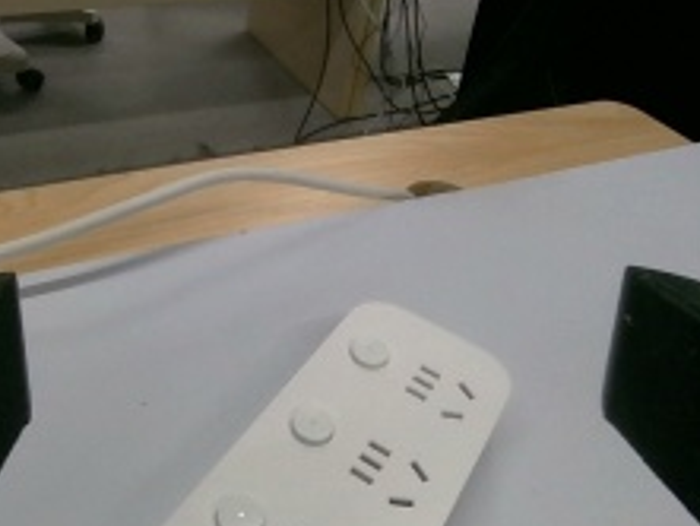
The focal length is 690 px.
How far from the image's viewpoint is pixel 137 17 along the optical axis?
2.051 m

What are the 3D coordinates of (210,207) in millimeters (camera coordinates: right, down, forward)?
(-80, -32, 386)

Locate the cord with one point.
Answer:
(39,239)

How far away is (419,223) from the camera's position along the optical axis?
0.385 metres

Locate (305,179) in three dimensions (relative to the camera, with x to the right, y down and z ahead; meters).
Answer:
(-0.024, -0.044, 0.363)

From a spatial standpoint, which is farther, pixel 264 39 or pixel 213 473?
pixel 264 39

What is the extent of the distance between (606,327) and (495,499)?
0.124 meters

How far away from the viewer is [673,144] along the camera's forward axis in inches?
22.01

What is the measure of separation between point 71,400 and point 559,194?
1.010ft

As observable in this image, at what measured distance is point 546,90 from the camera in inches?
54.14

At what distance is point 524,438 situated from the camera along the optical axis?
0.289 meters

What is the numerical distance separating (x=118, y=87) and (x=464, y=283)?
156.5 centimetres

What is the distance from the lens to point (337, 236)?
0.363 m

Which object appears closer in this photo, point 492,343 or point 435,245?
point 492,343

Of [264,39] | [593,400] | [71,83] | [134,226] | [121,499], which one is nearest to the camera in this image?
[121,499]

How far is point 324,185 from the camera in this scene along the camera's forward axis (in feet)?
1.216

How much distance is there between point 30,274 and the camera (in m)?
0.296

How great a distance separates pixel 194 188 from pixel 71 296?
0.076 metres

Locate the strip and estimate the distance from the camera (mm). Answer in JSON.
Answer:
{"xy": [315, 486], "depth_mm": 214}
